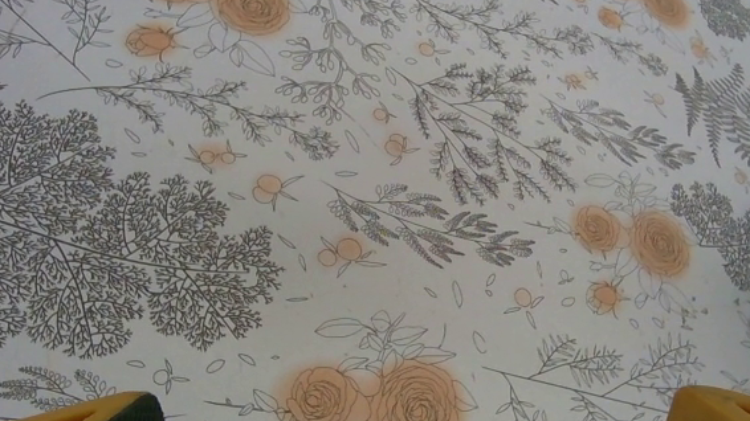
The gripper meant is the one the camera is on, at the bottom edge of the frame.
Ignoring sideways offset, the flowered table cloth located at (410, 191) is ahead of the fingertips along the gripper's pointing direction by 17.5 cm.
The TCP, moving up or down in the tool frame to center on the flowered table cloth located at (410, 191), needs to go 2.8 cm down.
